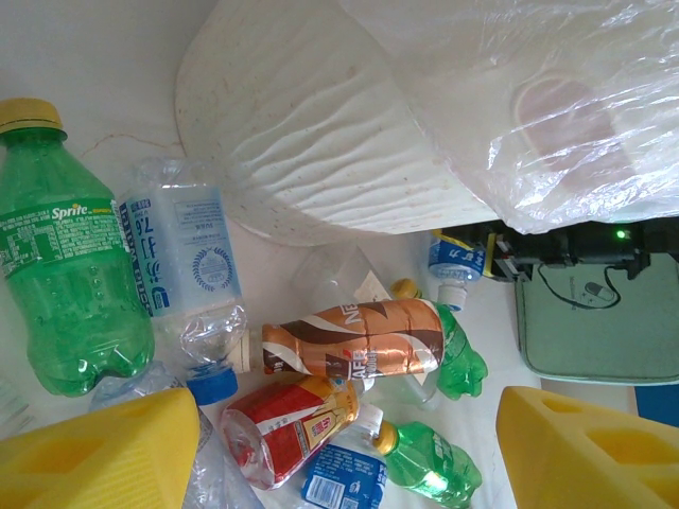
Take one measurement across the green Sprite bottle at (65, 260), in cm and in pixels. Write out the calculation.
Actual size ≈ 15.6 cm
Edges: (18, 99), (100, 378)
Apparent size = sqrt((100 - 18)^2 + (378 - 99)^2) = 291 px
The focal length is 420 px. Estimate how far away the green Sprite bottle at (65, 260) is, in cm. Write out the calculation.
Depth = focal length * actual size / apparent size = 420 * 15.6 / 291 = 22.5 cm
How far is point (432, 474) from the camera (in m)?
0.389
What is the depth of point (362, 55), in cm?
18.1
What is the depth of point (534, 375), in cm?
70.4
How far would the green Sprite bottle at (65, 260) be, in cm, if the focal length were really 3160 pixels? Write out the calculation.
Depth = focal length * actual size / apparent size = 3160 * 15.6 / 291 = 169.4 cm
